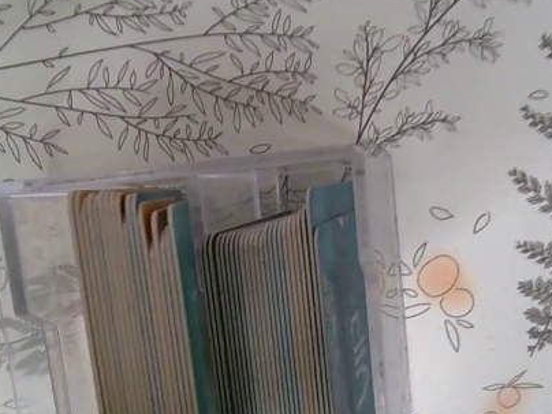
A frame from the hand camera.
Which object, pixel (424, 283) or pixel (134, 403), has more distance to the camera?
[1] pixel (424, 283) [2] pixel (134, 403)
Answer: 1
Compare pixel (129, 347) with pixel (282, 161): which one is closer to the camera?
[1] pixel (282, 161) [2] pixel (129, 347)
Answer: 2
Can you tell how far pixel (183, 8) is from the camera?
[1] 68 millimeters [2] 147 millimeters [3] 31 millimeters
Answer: 2
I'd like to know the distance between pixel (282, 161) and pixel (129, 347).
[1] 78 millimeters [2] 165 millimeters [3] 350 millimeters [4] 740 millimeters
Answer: 1
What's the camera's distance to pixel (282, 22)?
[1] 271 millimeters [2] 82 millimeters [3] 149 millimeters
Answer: 3
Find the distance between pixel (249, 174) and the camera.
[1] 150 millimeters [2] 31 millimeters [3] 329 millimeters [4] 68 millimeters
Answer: 1
